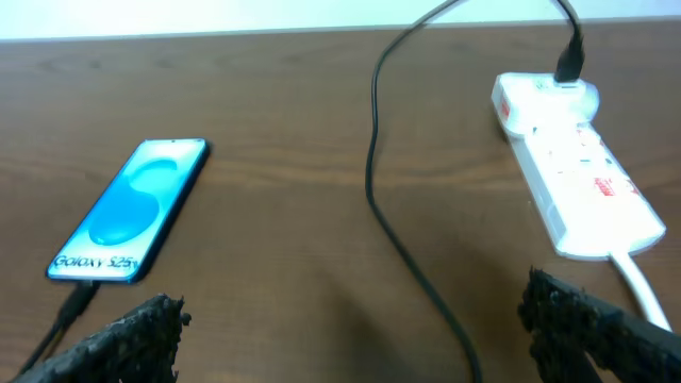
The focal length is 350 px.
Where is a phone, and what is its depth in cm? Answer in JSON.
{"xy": [108, 253], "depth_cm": 25.6}
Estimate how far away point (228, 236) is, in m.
0.27
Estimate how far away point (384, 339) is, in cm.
20.7
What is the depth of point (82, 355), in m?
0.06
